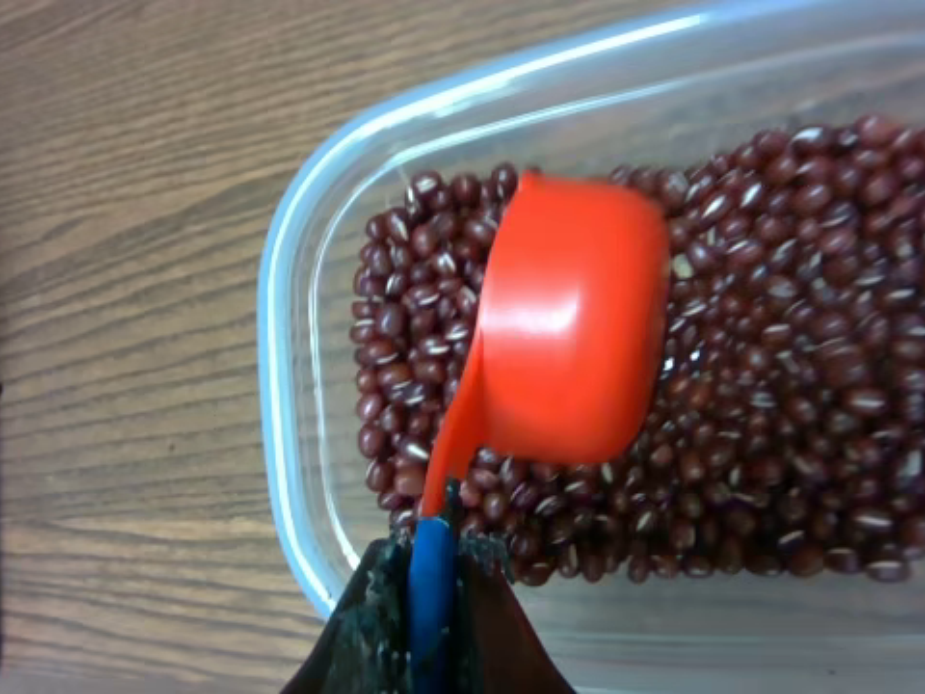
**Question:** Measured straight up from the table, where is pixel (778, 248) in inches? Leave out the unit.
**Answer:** 1.4

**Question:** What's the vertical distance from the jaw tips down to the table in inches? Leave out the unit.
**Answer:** 3.6

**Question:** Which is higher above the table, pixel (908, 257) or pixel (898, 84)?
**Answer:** pixel (908, 257)

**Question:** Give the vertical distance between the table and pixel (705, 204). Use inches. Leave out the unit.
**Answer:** 1.5

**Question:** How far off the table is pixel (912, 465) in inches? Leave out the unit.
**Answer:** 1.6

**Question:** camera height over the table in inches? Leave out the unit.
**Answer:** 7.2

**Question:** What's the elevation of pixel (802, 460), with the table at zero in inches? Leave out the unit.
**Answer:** 1.4

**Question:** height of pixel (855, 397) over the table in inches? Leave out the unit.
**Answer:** 1.4

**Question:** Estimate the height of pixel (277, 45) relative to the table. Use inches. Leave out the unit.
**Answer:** 0.0

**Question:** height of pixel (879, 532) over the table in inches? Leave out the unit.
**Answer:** 1.5

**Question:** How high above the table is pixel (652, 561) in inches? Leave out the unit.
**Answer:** 1.4

